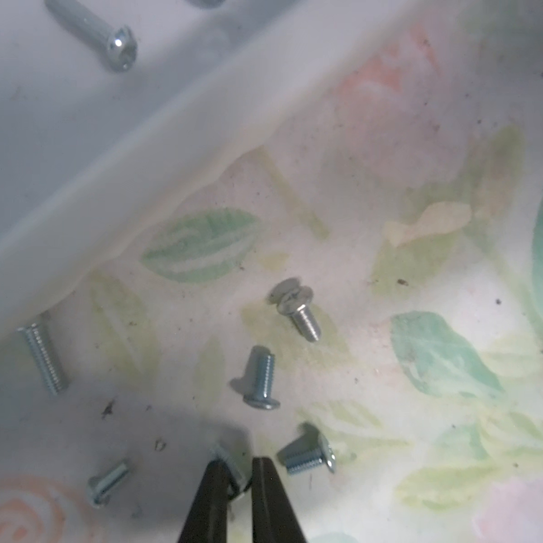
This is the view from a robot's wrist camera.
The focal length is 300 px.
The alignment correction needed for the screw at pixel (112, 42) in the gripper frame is 1.3 in left and 4.2 in up.
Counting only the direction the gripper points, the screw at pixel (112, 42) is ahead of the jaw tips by 1.4 in.
